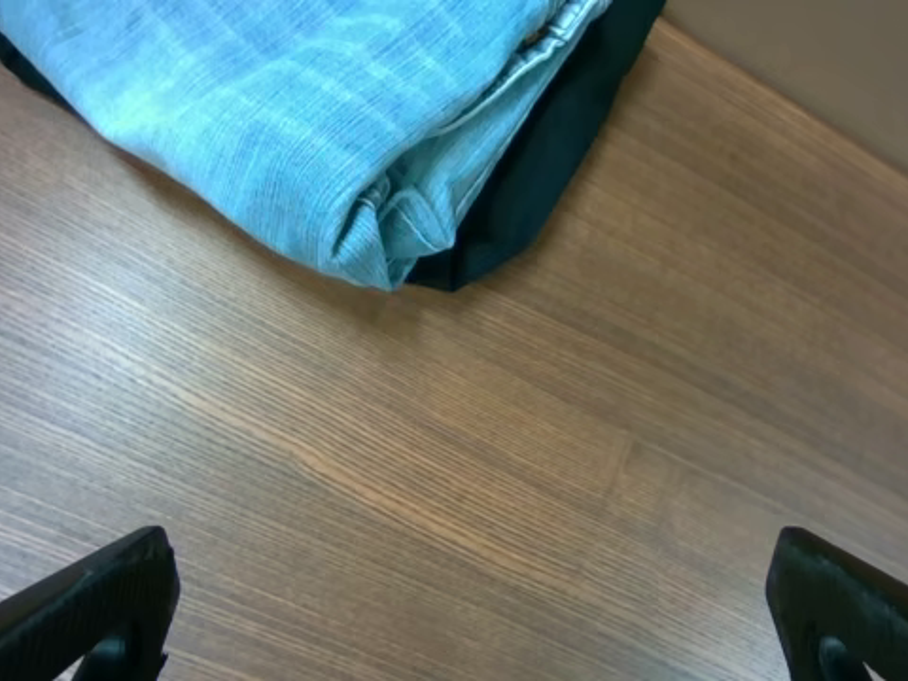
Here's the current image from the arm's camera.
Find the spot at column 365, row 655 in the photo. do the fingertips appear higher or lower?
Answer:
higher
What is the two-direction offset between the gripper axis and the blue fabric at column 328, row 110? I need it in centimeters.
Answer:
left: 6.0 centimetres, up: 4.7 centimetres
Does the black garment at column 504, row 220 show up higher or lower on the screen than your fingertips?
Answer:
higher
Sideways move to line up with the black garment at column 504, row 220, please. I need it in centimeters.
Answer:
right: 1.5 centimetres
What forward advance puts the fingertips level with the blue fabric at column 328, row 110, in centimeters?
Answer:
roughly 19.3 centimetres
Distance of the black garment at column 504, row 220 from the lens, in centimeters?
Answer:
roughly 33.3 centimetres
